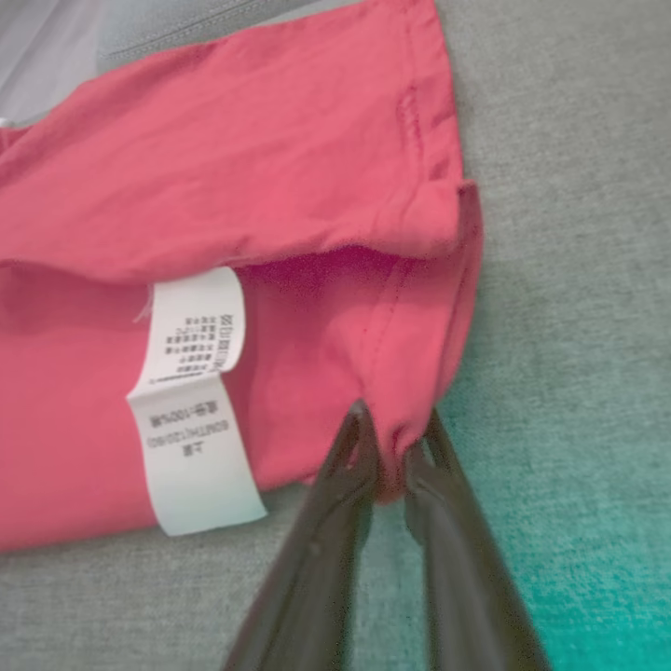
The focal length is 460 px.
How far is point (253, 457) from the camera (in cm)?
10.3
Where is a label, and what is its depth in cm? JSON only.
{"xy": [194, 401], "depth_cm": 10.1}
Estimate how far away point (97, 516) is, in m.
0.110
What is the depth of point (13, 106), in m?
1.298
